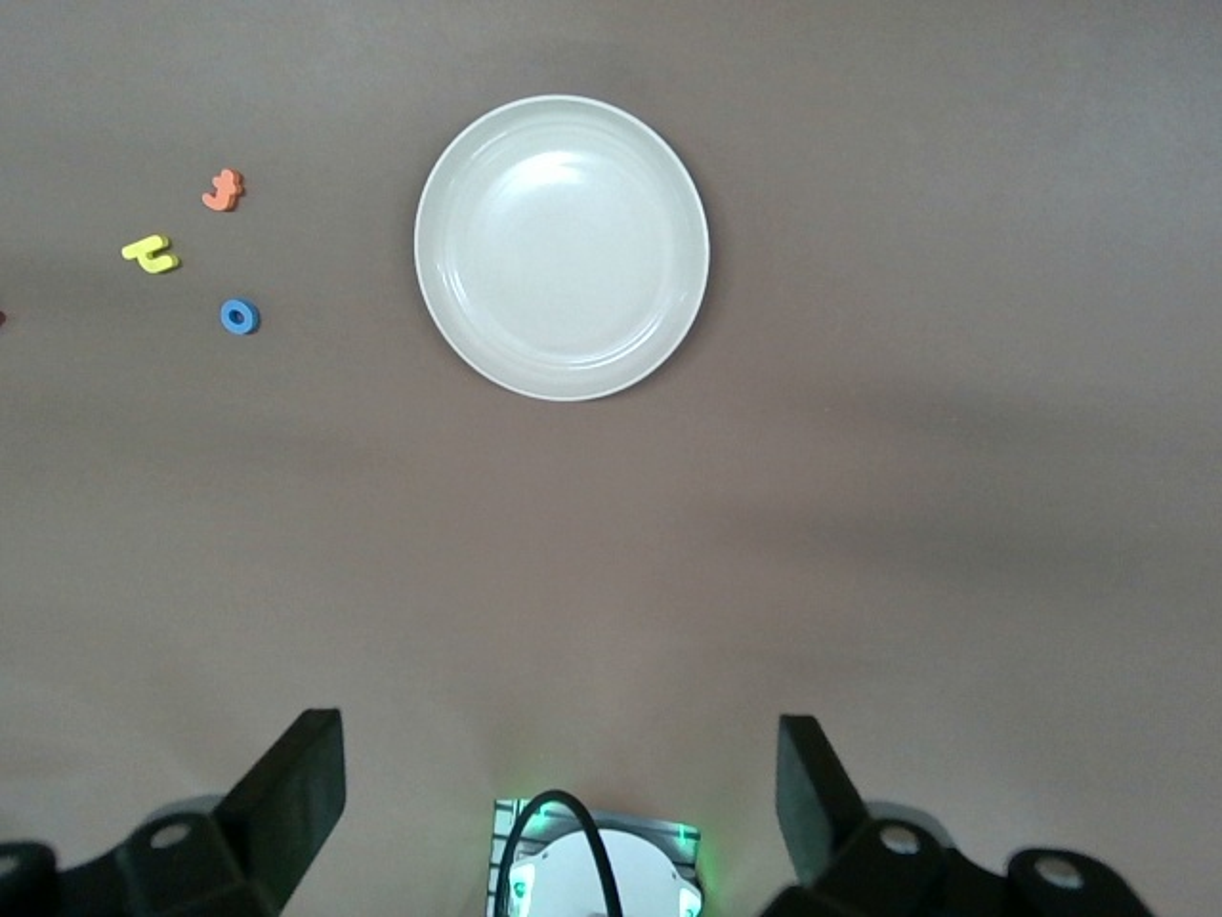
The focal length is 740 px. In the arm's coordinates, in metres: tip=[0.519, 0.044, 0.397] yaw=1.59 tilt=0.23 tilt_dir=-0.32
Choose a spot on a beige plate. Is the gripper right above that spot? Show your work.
Beige plate: at (562, 249)
Where the gripper would land: (635, 369)
Offset right in the picture ≈ -0.050 m
Offset up in the picture ≈ 0.082 m
Picture right, in the arm's axes = (cos(yaw), sin(yaw)) = (cos(1.59), sin(1.59)) = (-0.019, 1.000)
Picture up, in the arm's axes = (-sin(yaw), cos(yaw)) = (-1.000, -0.019)
Move = offset right × picture right + offset up × picture up = -0.050 × (-0.019, 1.000) + 0.082 × (-1.000, -0.019) = (-0.081, -0.052) m
Goal = tip + move = (0.519, 0.044) + (-0.081, -0.052) = (0.438, -0.008) m
Distance to move = √((-0.081)² + (-0.052)²) = 0.096 m
Lined up (within 0.02 m)? 0.096 ≥ 0.02, so no
